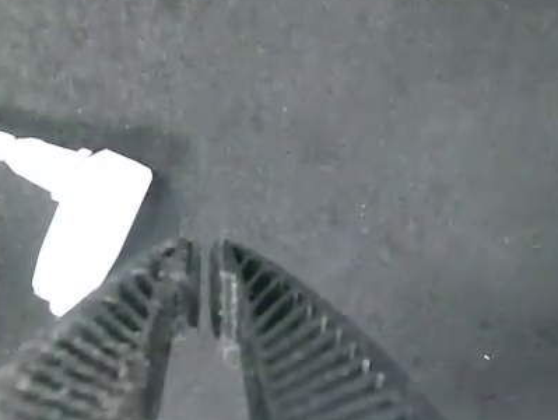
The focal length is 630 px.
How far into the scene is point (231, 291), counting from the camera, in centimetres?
approx. 11.5 centimetres
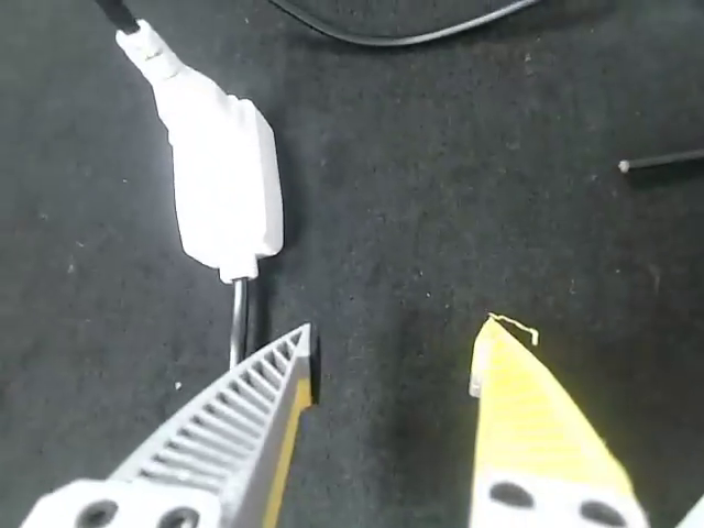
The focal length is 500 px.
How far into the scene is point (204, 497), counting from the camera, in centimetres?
approx. 7.4 centimetres
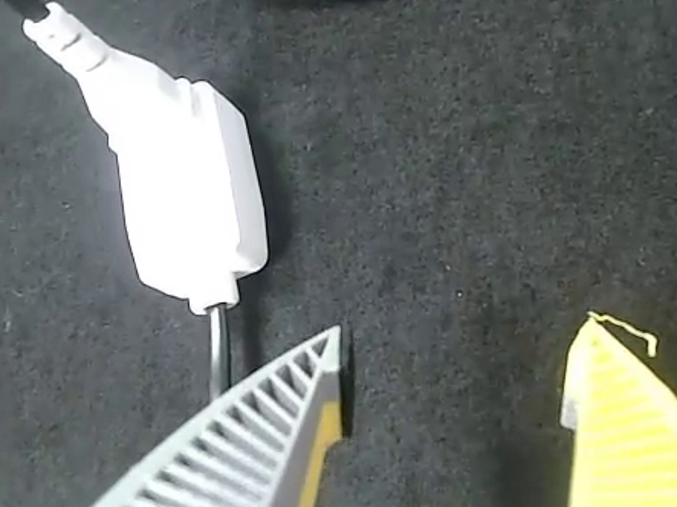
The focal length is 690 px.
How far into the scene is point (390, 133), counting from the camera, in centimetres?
approx. 17.1 centimetres
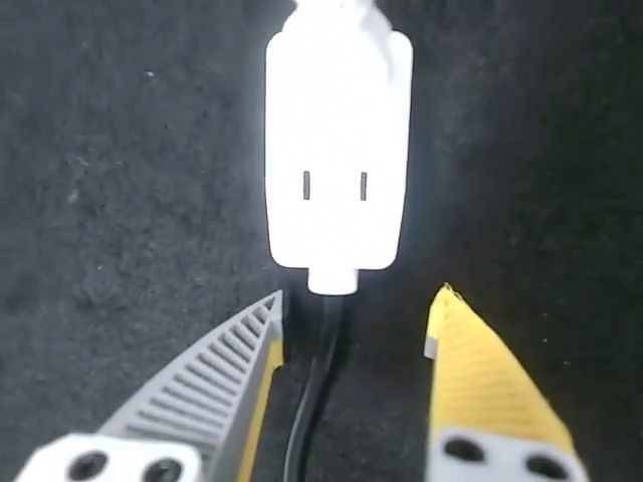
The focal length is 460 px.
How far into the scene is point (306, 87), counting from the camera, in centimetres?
approx. 8.5 centimetres
